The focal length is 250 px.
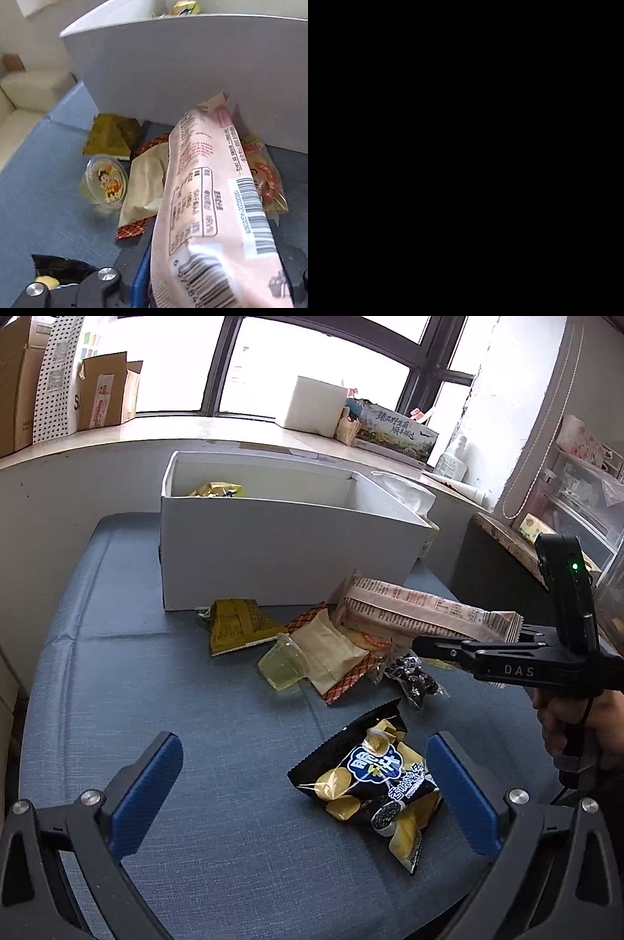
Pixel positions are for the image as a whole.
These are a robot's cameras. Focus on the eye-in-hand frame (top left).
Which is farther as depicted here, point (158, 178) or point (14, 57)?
point (14, 57)

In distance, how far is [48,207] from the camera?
29.5 cm

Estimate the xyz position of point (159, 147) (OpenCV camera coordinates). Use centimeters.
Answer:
(0.5, -0.6, 24.6)

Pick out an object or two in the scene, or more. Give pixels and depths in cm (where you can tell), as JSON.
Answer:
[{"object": "flat olive-gold sachet", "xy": [110, 134], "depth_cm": 28.0}, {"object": "orange-printed packet", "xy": [265, 182], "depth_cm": 18.4}, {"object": "white cardboard box", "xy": [214, 63], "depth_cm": 19.2}, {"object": "cream-and-red crinkled pouch", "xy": [145, 182], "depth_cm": 23.5}, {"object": "round clear jelly cup", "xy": [104, 185]}]

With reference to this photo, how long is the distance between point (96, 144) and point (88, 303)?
0.212 m

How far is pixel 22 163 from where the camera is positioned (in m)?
0.379

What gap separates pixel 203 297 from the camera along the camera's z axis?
6.9cm

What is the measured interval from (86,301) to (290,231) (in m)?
0.174

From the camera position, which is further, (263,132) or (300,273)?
(263,132)

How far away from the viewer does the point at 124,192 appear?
248 millimetres

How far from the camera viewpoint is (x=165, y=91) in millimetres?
252

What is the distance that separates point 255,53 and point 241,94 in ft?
0.145

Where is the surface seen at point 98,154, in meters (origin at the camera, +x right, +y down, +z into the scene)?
(-0.059, 0.000, 0.259)

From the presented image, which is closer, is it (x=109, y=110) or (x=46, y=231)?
(x=46, y=231)

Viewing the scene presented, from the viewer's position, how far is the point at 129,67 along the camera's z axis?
0.252 metres

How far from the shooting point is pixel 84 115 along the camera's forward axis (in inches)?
15.59

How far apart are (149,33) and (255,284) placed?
0.203 meters

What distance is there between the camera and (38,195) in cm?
31.6
